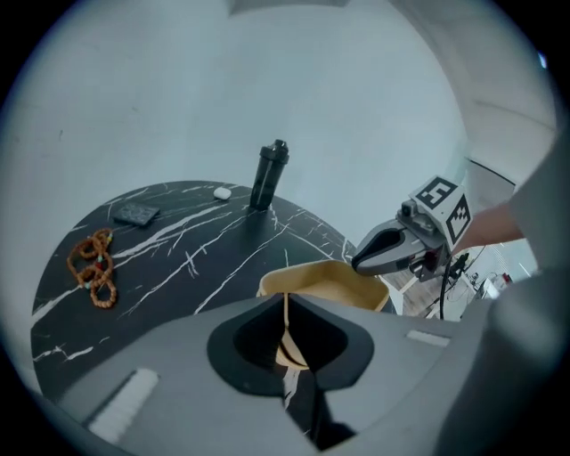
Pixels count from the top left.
- lens-to-point at column 387, row 266 distance: 154 mm
- farther of the point at column 400, row 253 and the container at column 334, row 283: the container at column 334, row 283
- the point at column 217, row 177 depth from viewpoint: 716 mm
